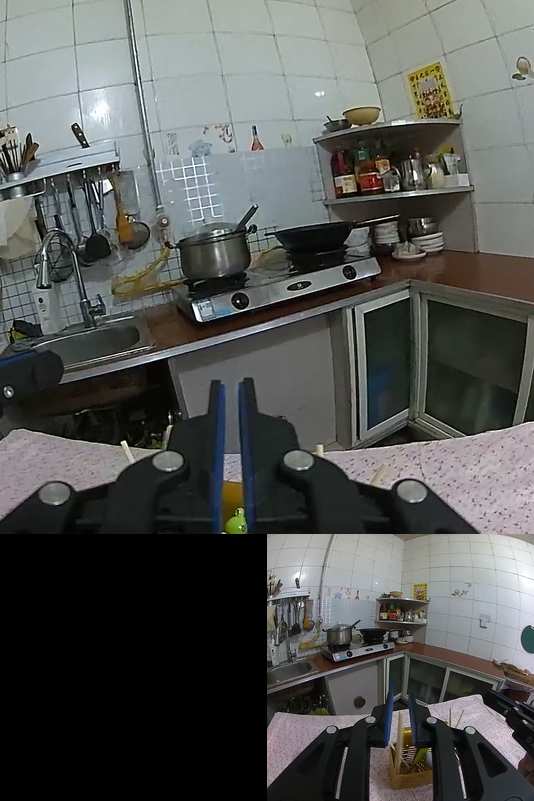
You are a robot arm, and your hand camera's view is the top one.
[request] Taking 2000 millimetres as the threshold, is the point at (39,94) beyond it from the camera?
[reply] Nope.
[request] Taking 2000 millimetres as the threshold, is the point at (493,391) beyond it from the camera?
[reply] Nope.
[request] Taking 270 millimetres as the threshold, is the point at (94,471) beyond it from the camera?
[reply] Yep.
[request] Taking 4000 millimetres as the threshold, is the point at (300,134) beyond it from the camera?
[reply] Nope.
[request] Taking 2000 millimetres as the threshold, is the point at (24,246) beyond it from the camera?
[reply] Nope.
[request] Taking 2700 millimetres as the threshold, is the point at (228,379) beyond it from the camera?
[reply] Nope.
